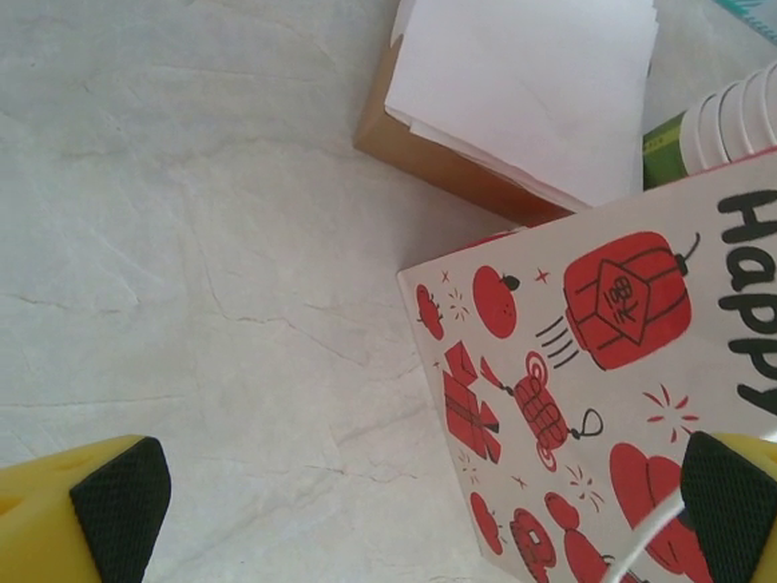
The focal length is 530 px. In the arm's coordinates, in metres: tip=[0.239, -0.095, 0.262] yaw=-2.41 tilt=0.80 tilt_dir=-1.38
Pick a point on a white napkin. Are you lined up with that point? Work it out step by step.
White napkin: at (527, 47)
Going straight down, the gripper lands at: (225, 404)
Gap right in the picture: about 0.177 m
Gap up in the picture: about 0.244 m
Picture right, in the arm's axes = (cos(yaw), sin(yaw)) = (cos(-2.41), sin(-2.41)) = (-0.744, -0.668)
Picture up, in the arm's axes = (-sin(yaw), cos(yaw)) = (0.668, -0.744)
Move = gap right * picture right + gap up * picture up = 0.177 * (-0.744, -0.668) + 0.244 * (0.668, -0.744) = (0.031, -0.300) m
Goal = tip + move = (0.239, -0.095) + (0.031, -0.300) = (0.270, -0.395) m
Distance to move = sqrt(0.031^2 + (-0.300)^2) = 0.302 m
Lined up (within 0.02 m)? 0.302 >= 0.02, so no
